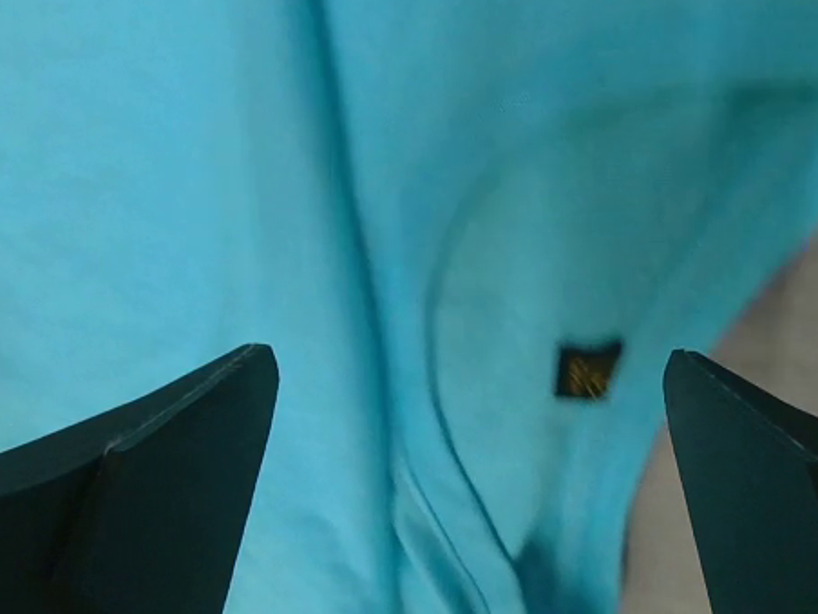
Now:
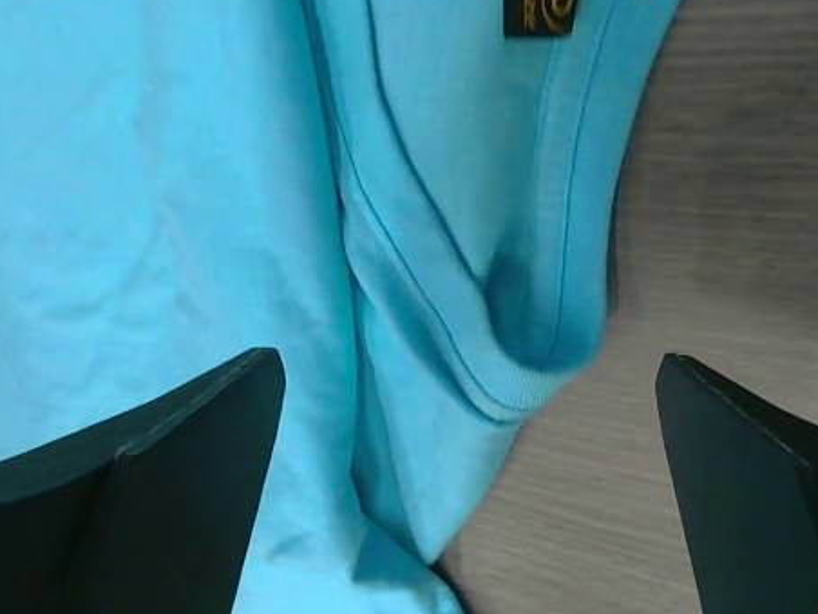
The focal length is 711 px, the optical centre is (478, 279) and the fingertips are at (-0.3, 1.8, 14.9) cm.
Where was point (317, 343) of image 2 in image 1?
[364, 600]
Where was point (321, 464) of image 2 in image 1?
out of view
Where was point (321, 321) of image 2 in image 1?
[368, 581]
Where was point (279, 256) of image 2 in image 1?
[334, 525]
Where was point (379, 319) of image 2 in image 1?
[419, 580]
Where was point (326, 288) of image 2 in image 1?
[374, 554]
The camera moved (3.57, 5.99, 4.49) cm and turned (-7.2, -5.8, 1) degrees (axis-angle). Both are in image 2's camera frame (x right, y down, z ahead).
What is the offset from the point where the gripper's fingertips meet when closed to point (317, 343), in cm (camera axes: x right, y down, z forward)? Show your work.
In image 1: (364, 600)
Lens distortion: small
With the camera's turn undone = (364, 600) rotated by (7.2, 5.8, -1) degrees = (445, 496)
Disparity in y = 496 - 343 = 153 px
Pixels from centre = 496 - 279 = 217 px
Depth = (focal length * move down - pixels from centre * move ahead) / disparity = (711 * 5.99 - 217 * 4.49) / 153 = (4258.89 - 974.33) / 153 = 3284.56 / 153 = 21.5 cm
Right of the camera = (x - centre x) * depth / focal length = (317 - 478) * 21.5 / 711 = -4.9 cm
Down from the camera = (y - centre y) * depth / focal length = (343 - 279) * 21.5 / 711 = 1.9 cm
Offset = (right, down, depth) - fingertips = (-4.9, 1.9, 21.5) - (-0.3, 1.8, 14.9) = (-4.6, 0.1, 6.6) cm
Is that point where the fingertips would close? no
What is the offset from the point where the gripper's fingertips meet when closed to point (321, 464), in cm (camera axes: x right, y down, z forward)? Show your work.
In image 1: out of view, so can't triangulate
Depth: about 22.3 cm
Right of the camera = (x - centre x) * depth / focal length = (321 - 478) * 22.3 / 711 = -4.9 cm
Down from the camera = (y - centre y) * depth / focal length = (464 - 279) * 22.3 / 711 = 5.8 cm
Offset = (right, down, depth) - fingertips = (-4.9, 5.8, 22.3) - (-0.3, 1.8, 14.9) = (-4.6, 4.0, 7.4) cm
Is that point where the fingertips would close? no
